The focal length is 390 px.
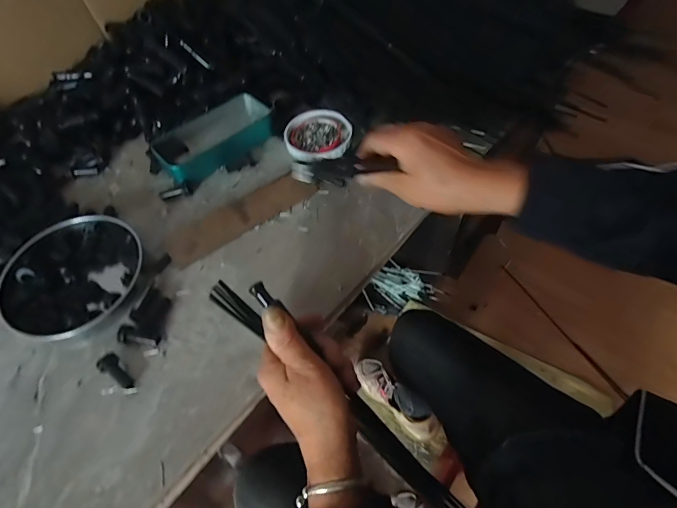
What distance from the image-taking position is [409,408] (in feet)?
3.002

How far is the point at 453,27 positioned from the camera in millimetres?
493

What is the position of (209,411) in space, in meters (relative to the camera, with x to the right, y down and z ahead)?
(-0.113, 0.137, 0.342)

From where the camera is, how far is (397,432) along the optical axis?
1.043 m

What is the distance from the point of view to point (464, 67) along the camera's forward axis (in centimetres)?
49.9

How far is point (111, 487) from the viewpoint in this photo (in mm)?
314

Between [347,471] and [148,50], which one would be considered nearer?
[347,471]

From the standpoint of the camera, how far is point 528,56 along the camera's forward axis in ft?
1.524

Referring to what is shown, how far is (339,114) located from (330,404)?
1.275 feet

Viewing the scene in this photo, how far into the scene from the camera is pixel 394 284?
48.04 inches

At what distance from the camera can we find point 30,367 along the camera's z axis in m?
0.374

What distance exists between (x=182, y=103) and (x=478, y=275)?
97.0 centimetres

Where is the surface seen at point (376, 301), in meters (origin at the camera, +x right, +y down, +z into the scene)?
(0.120, 0.148, 1.229)

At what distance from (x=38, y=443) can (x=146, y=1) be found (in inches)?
27.53

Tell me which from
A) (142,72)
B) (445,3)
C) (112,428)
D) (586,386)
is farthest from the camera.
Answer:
(586,386)

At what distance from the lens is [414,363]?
24.10 inches

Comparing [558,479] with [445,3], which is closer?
[558,479]

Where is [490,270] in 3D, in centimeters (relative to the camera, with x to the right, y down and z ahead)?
(46.8, 5.2, 120.8)

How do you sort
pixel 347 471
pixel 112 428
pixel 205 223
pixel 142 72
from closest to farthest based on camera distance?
1. pixel 347 471
2. pixel 112 428
3. pixel 205 223
4. pixel 142 72

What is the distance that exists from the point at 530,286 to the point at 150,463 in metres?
1.149

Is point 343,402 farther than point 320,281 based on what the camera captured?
No

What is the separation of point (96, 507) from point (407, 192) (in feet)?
1.183

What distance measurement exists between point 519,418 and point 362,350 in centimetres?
69.9
